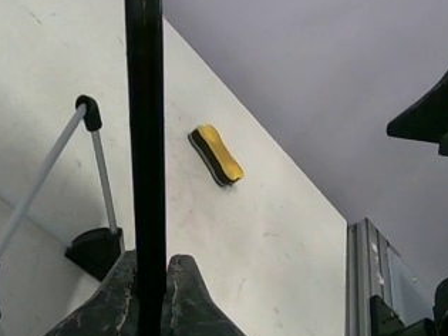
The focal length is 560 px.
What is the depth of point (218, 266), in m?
0.52
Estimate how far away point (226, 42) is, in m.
0.82
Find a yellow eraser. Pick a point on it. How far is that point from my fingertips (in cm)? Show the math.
Where the fingertips would meet: at (161, 264), depth ≈ 14.9 cm
Yellow eraser: at (206, 140), depth ≈ 61.3 cm
Ahead = object depth - fingertip depth = 61.3 - 14.9 = 46.4 cm
Right of the fingertips ≈ 3.3 cm
Down from the fingertips ≈ -8.4 cm
Straight-line distance = √(ahead² + right² + down²) = √(46.4² + 3.3² + (-8.4)²) = 47.3 cm
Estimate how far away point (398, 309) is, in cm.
78.5
